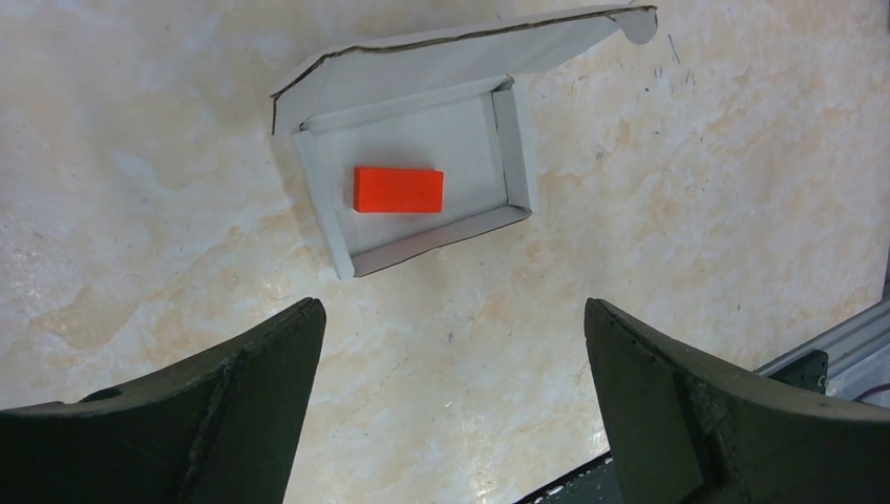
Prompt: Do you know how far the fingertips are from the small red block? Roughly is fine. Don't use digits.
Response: twelve centimetres

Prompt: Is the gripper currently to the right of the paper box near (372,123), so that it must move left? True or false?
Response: true

